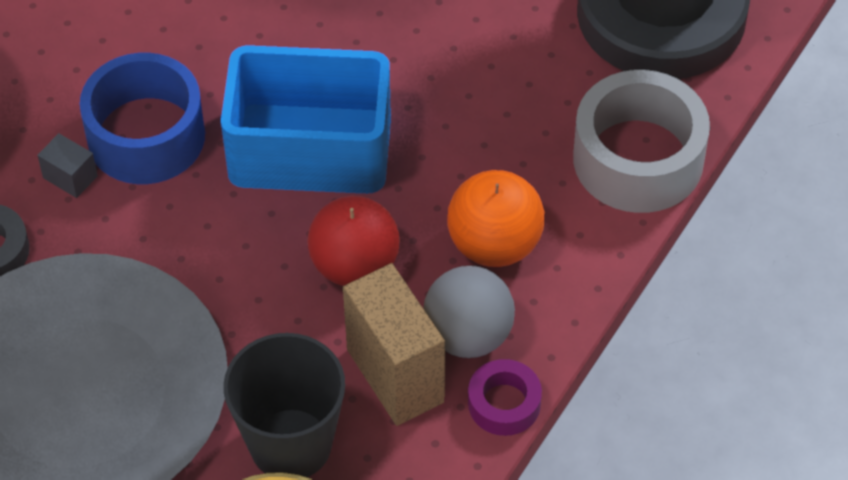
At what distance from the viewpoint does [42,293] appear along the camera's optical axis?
1.674m

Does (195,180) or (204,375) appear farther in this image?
(195,180)

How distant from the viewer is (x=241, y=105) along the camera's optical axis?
1.758m

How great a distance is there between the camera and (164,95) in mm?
1785

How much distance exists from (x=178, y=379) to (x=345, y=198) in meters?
0.181

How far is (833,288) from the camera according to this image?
107.71 inches

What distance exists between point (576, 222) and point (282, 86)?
0.836 feet

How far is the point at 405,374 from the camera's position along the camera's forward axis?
1570 millimetres

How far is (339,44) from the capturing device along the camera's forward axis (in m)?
1.822

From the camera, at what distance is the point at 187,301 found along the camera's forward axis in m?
1.661

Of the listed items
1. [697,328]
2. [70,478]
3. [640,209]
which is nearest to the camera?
[70,478]

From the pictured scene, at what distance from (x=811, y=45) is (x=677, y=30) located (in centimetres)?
120.8

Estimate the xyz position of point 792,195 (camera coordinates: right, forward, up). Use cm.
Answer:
(46.1, 281.4, 5.6)

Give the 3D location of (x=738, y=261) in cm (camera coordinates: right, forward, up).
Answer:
(38.6, 275.8, -2.6)

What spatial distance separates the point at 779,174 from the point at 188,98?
4.100 feet

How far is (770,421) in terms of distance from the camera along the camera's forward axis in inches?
103.64
